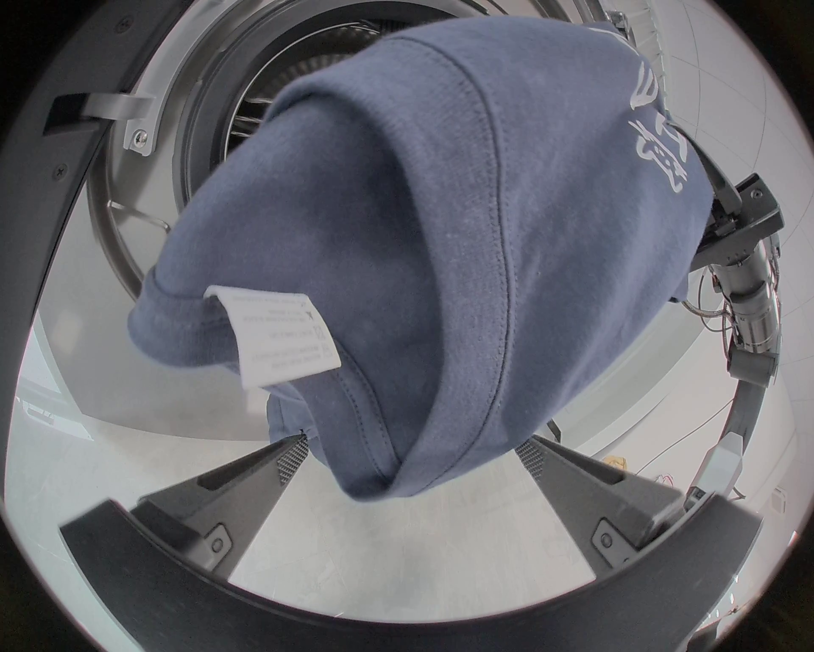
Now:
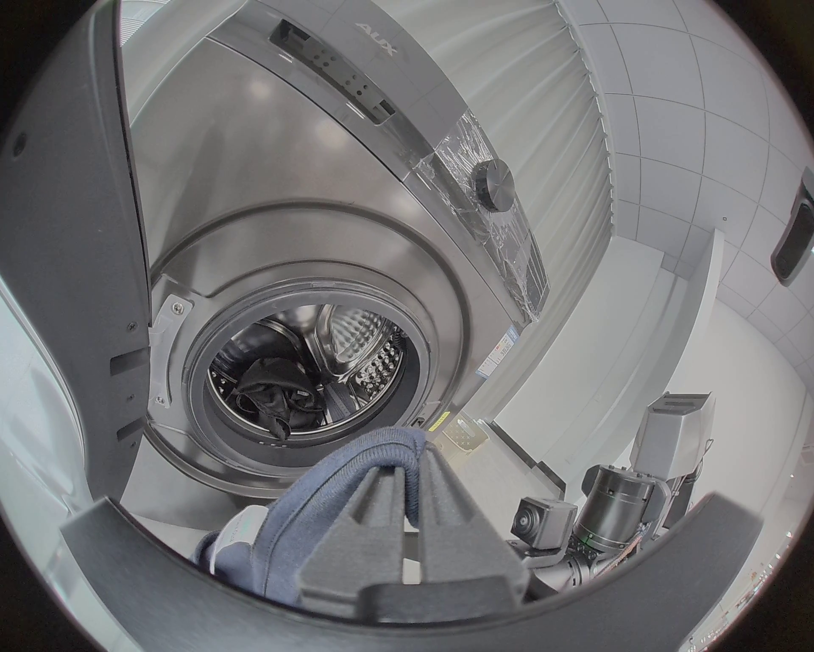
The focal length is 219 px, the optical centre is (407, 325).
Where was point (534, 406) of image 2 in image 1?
hidden
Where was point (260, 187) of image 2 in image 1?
out of view
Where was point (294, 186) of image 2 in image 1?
out of view
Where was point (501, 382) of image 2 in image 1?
hidden
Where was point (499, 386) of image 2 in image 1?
hidden
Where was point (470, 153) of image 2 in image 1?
out of view
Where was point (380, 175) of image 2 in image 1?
out of view
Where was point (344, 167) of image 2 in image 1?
out of view
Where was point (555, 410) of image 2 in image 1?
hidden
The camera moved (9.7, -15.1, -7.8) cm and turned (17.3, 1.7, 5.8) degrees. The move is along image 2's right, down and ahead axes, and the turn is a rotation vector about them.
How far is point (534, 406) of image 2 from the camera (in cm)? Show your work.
In image 1: hidden, so can't triangulate
Depth by eye: about 208.7 cm
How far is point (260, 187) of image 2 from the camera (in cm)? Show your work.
In image 1: out of view, so can't triangulate
Depth by eye: about 12.4 cm
